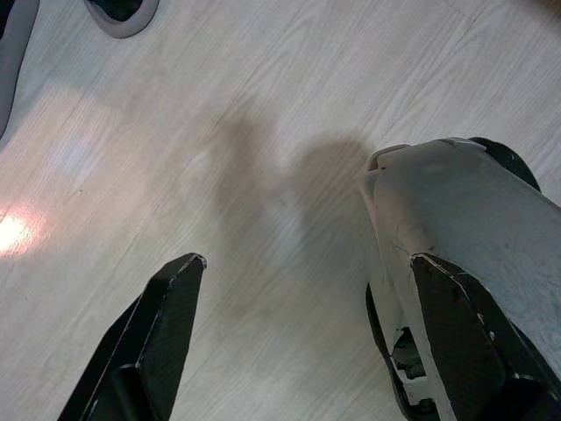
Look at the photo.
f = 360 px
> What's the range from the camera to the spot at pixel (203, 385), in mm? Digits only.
452
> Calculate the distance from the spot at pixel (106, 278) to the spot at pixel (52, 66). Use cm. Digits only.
28.6
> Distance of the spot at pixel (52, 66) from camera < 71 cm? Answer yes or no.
Yes.
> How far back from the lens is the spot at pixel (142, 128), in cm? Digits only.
44.8
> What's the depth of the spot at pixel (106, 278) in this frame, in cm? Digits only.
45.7
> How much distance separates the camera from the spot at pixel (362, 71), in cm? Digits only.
41.8
